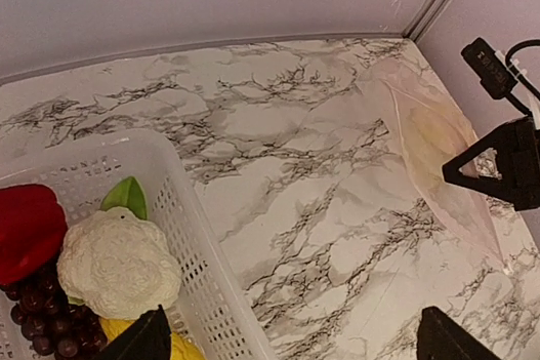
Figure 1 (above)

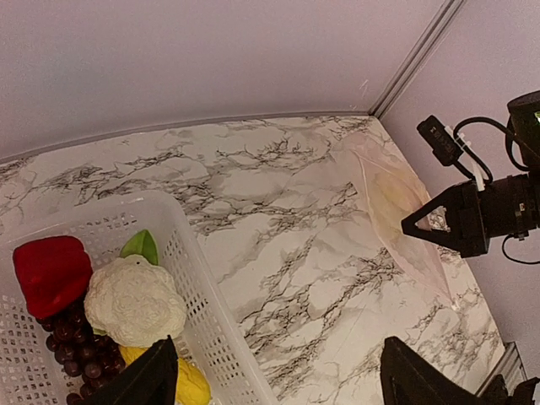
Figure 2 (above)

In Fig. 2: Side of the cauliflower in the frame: left.
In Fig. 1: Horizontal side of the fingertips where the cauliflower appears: left
